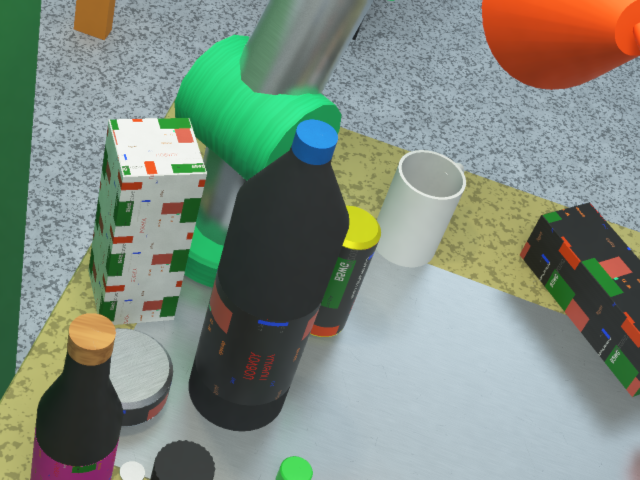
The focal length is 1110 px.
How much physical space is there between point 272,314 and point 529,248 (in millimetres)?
430

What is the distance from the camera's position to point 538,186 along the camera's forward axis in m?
2.612

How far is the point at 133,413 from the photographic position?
92.6 centimetres

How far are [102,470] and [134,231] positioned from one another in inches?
8.42

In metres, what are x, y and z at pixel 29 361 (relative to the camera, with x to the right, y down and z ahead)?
(-0.254, 0.106, 0.967)

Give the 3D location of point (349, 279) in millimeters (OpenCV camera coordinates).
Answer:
(27, 36, 998)

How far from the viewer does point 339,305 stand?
3.361 feet

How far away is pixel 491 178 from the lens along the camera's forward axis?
259.1 cm

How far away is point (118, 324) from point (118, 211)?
0.497ft

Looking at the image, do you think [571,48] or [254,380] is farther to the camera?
[254,380]

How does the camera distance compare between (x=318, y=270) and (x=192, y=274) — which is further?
(x=192, y=274)

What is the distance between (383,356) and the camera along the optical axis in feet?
3.489

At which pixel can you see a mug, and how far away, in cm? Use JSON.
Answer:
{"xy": [416, 211], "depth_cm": 109.8}

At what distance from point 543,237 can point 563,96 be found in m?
1.809

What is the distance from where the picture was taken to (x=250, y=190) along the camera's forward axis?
81.5cm

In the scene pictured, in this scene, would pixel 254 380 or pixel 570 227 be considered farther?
pixel 570 227

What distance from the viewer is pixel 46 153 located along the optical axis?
2.302 m

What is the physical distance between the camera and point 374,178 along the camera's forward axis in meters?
1.240
